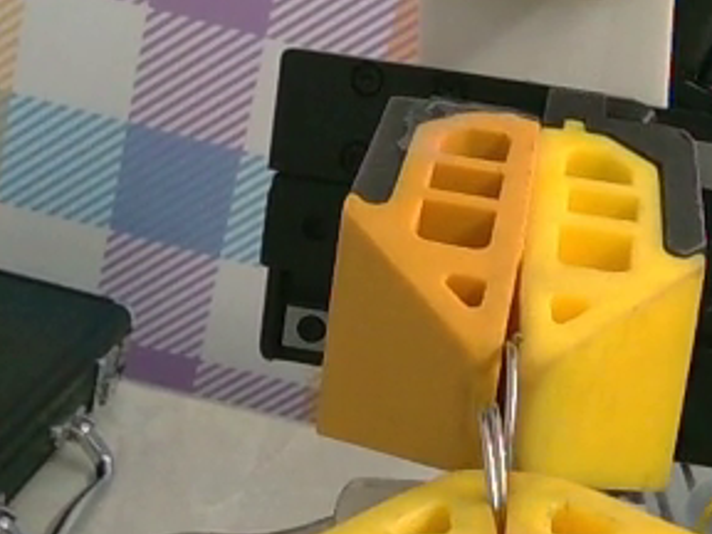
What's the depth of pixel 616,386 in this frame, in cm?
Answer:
About 11 centimeters.
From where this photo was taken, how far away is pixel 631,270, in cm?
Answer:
About 12 centimeters.
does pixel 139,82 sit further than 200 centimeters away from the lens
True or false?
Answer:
False.
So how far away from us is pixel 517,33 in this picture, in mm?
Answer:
About 183 millimeters.
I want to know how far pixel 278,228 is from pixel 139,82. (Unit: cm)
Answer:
About 58 centimeters.
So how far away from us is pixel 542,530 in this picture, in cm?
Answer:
About 8 centimeters.
